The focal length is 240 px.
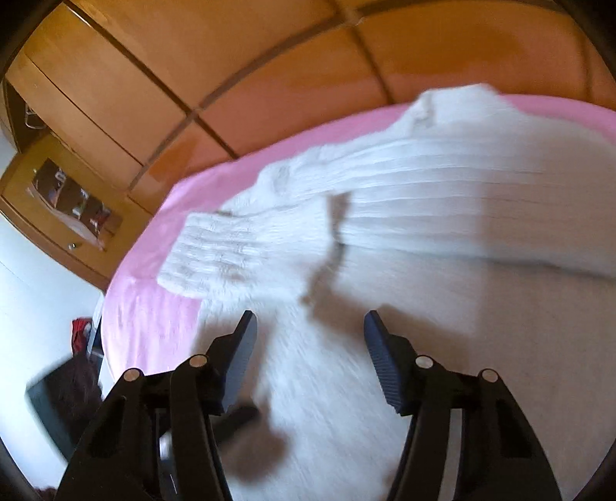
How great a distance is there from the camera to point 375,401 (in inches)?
4.16

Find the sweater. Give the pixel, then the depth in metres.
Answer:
(443, 239), 0.131 metres

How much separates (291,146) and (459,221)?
1.051 ft

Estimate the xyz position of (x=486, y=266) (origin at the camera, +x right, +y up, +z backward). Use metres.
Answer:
(0.104, -0.008, -0.110)

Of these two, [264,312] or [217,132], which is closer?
[264,312]

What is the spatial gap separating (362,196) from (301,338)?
118 millimetres

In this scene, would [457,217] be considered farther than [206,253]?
No

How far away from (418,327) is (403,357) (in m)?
0.045

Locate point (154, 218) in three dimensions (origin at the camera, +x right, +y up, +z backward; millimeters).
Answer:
(-498, 107, -654)

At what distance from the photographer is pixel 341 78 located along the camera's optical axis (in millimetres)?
300

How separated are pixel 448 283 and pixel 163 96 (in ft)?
1.932

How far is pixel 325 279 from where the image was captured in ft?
0.552

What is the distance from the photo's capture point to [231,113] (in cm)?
40.8

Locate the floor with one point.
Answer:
(31, 321)

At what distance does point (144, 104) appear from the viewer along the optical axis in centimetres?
38.3

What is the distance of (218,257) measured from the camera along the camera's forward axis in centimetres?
25.2

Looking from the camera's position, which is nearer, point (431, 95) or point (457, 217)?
point (457, 217)

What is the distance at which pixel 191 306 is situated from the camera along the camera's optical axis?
26.6 centimetres

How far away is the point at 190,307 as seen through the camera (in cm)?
26.7
